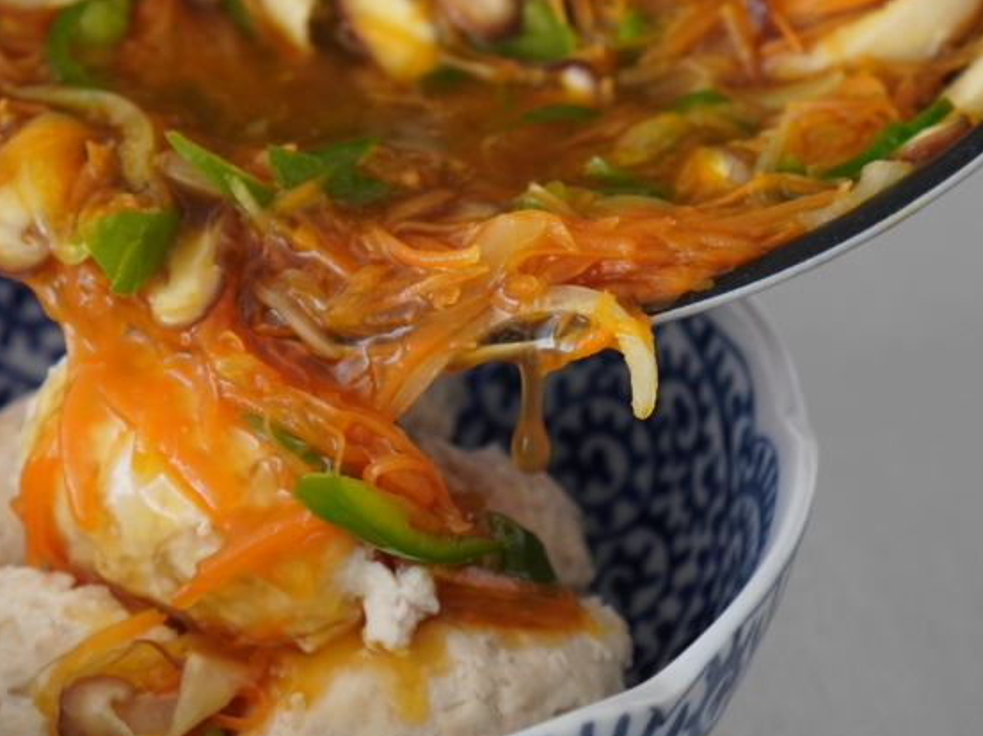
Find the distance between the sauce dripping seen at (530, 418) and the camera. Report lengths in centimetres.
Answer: 34.6 cm
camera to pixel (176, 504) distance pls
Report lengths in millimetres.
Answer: 337 mm
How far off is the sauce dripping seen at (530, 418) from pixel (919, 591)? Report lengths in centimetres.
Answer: 12.1 cm
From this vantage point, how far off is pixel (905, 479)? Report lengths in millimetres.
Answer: 456 mm
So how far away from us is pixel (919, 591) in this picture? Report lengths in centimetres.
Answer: 43.2 cm
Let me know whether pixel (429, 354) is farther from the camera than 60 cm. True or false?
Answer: False
